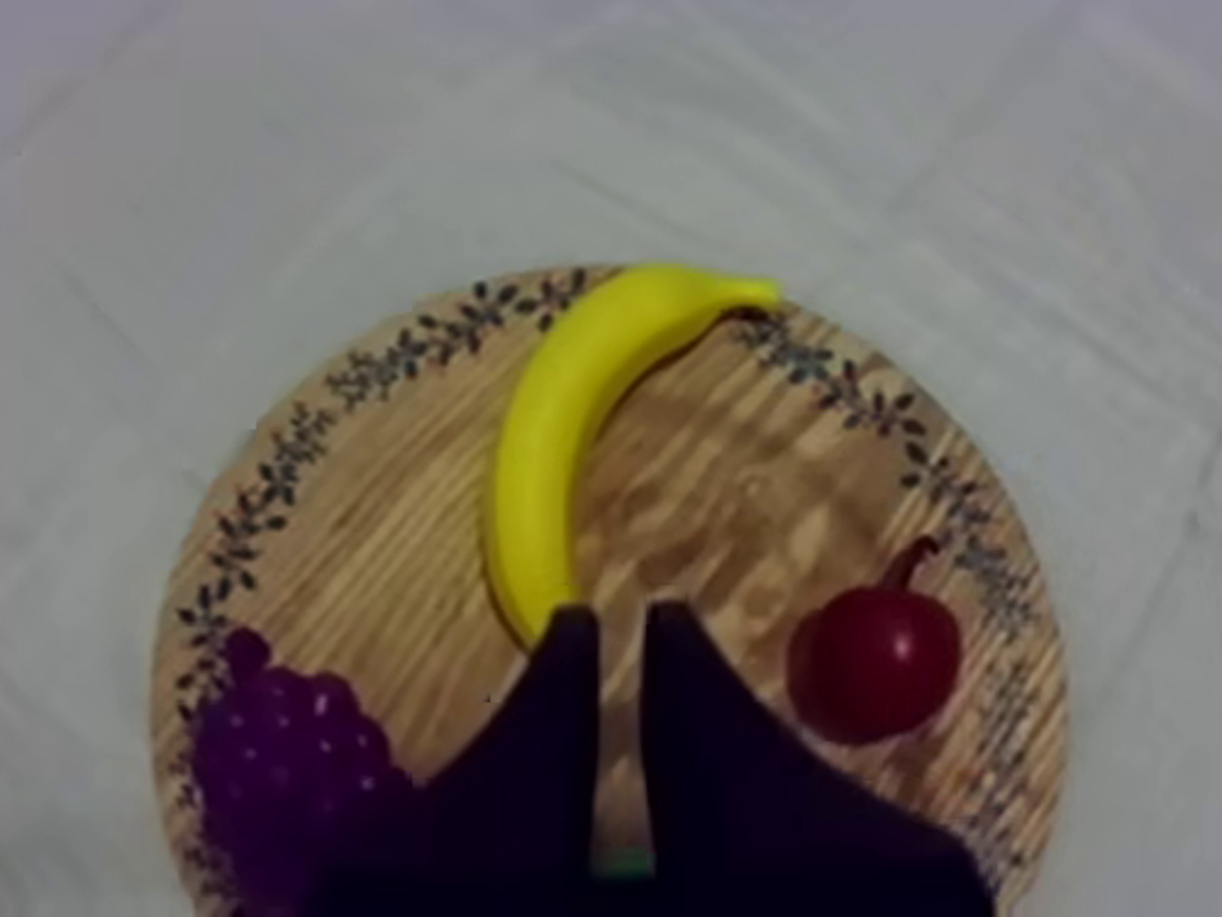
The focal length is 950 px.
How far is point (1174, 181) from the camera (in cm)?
38.3
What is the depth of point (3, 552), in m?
0.344
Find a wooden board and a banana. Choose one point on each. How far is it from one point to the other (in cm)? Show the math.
Wooden board: at (781, 459), depth ≈ 33.3 cm
Banana: at (637, 320), depth ≈ 32.7 cm
Gap across the image ≈ 7.1 cm
Depth gap = 33.3 - 32.7 = 0.6 cm
Distance = sqrt(gap across the image^2 + depth gap^2) = sqrt(7.1^2 + 0.6^2) = 7.1 cm
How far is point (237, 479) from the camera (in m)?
0.340
